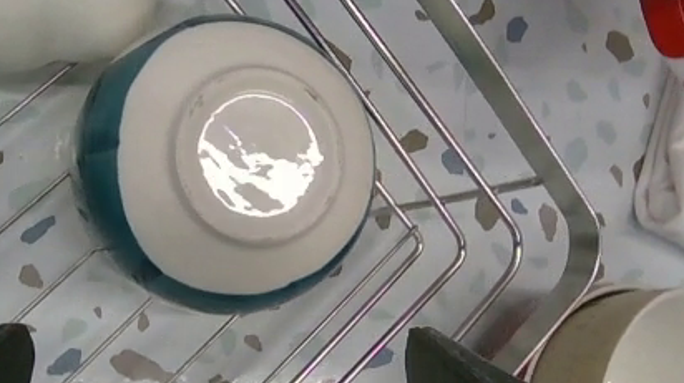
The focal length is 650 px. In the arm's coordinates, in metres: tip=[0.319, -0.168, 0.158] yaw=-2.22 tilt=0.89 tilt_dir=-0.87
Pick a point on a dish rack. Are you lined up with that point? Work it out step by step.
Dish rack: at (442, 15)
Where the gripper would land, going straight down: (167, 308)
Offset right in the image ≈ 0.080 m
Offset up in the image ≈ 0.096 m
Image right, in the arm's axes = (cos(yaw), sin(yaw)) = (cos(-2.22), sin(-2.22)) = (-0.605, -0.797)
Image up, in the arm's axes = (-sin(yaw), cos(yaw)) = (0.797, -0.605)
Move = offset right × image right + offset up × image up = 0.080 × (-0.605, -0.797) + 0.096 × (0.797, -0.605) = (0.028, -0.122) m
Target = tip + move = (0.319, -0.168) + (0.028, -0.122) = (0.347, -0.290) m
Distance to move = √(0.028² + (-0.122)²) = 0.125 m
Lined up (within 0.02 m)? 0.125 ≥ 0.02, so no
